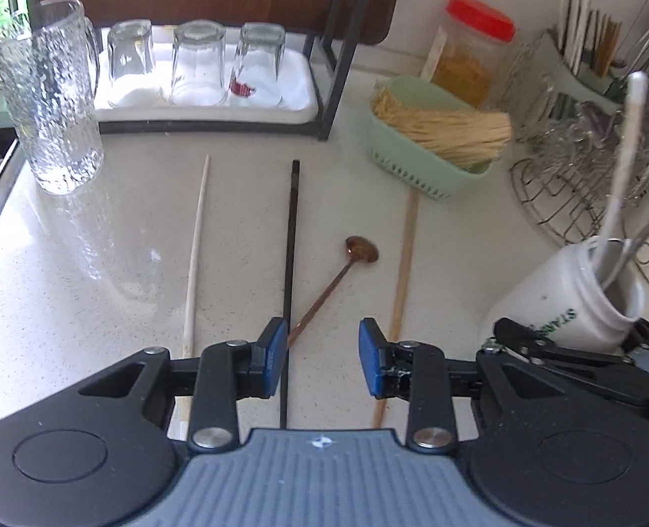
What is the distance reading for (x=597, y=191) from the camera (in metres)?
0.436

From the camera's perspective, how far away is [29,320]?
224 millimetres

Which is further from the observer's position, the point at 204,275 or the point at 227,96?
the point at 227,96

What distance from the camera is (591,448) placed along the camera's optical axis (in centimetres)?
4.9

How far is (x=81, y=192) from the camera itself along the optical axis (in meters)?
0.291

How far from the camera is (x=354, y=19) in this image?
0.274m

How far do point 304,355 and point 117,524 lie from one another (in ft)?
0.779

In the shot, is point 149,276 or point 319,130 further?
point 319,130

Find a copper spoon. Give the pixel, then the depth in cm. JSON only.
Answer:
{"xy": [362, 249], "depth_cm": 32.9}

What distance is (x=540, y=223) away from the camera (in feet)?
1.355

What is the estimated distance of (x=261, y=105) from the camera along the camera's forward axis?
0.379 m

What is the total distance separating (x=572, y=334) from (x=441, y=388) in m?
0.196

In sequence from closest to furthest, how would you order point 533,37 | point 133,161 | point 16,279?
point 16,279 < point 133,161 < point 533,37

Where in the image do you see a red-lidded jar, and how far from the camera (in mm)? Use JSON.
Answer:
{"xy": [474, 52], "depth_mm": 384}

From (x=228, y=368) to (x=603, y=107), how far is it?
62.6 centimetres

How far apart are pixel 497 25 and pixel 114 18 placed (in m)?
0.445

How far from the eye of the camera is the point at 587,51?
406 mm

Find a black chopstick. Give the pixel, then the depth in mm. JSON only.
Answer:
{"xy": [291, 251], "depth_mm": 312}

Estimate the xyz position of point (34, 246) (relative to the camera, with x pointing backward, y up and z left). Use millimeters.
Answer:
(-253, 11, 252)

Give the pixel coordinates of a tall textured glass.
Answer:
(50,96)

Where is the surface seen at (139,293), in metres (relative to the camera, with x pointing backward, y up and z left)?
(-0.263, -0.025, 0.142)

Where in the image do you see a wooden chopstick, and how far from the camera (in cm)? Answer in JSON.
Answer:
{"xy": [404, 276], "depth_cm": 33.0}

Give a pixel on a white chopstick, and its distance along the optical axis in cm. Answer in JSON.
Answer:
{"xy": [194, 254], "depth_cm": 29.1}
